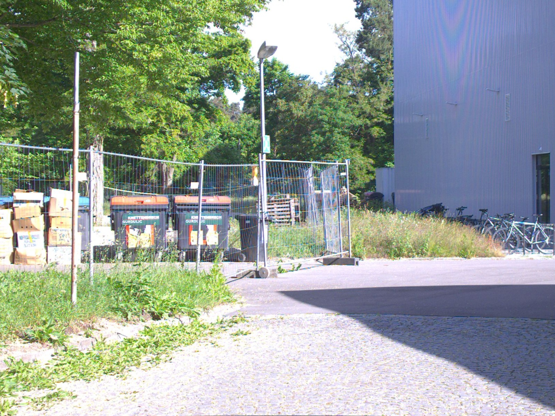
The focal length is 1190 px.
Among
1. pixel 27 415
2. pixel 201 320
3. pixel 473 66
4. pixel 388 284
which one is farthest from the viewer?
pixel 473 66

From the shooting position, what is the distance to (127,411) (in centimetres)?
825

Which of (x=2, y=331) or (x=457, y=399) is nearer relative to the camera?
(x=457, y=399)

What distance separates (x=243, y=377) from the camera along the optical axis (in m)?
9.58

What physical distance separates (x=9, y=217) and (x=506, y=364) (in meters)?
16.3

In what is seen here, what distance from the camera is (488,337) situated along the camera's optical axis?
12.3 m

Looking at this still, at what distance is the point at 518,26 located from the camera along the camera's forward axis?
170 feet

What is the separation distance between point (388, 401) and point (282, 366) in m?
1.85

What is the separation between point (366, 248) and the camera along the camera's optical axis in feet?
88.6

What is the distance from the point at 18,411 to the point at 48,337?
10.0 feet

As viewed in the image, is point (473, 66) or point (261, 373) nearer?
point (261, 373)

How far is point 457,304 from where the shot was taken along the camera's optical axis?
15.5 meters

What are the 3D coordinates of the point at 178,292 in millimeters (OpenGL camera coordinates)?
(-1227, -1037, -14673)

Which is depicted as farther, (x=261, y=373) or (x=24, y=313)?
(x=24, y=313)

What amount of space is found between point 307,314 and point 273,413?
6526mm

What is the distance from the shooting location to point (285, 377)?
9664mm

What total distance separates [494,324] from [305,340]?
8.31 ft

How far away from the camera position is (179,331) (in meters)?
12.6

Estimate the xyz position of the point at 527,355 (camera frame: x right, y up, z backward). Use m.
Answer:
(2.33, -1.36, -11.06)

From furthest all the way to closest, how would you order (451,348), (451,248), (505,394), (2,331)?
(451,248)
(451,348)
(2,331)
(505,394)

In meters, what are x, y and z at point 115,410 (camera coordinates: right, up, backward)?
(-1.14, -1.42, -8.38)

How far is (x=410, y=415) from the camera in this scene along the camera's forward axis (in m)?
7.98

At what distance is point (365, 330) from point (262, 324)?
1347 mm
